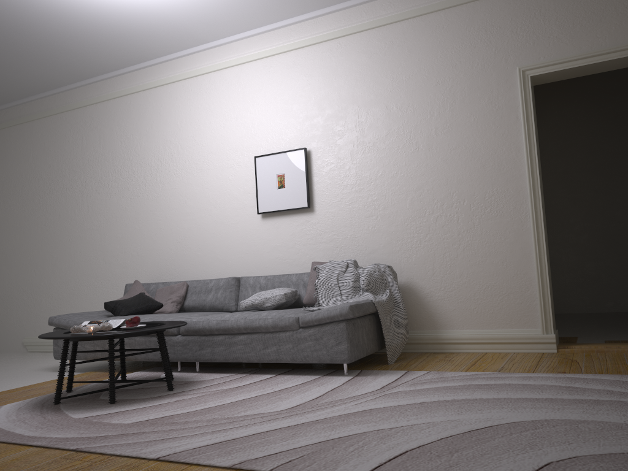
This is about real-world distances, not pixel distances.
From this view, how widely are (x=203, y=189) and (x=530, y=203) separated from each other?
325 cm

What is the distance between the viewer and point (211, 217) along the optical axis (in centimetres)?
564

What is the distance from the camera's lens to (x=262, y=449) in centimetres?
225

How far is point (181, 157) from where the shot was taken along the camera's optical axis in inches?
230

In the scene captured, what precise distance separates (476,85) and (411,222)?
4.12ft

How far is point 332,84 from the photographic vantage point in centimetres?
509

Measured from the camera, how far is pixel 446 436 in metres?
2.25

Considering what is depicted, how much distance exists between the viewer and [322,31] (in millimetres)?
5153

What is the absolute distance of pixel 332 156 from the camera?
5.06 meters

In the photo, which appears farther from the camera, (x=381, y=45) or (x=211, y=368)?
(x=381, y=45)

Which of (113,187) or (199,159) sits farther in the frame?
(113,187)

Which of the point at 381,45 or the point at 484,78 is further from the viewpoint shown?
the point at 381,45

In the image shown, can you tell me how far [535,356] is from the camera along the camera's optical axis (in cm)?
407

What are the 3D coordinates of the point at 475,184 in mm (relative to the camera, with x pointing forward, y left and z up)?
(4487, -1155, 423)

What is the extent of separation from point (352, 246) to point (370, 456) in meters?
2.97

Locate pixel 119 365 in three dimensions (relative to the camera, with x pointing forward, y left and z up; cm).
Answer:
(505, 201, -120)

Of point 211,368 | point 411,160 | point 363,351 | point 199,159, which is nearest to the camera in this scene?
point 363,351

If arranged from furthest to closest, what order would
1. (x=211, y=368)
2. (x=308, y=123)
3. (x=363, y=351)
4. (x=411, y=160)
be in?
(x=308, y=123) → (x=411, y=160) → (x=211, y=368) → (x=363, y=351)

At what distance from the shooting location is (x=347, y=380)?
3568 mm

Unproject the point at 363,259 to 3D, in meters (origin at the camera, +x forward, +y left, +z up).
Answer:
(4.89, -0.25, -0.21)

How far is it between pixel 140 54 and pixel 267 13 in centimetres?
163

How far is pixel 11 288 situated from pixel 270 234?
3948 mm

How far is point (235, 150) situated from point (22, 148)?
3.33 metres
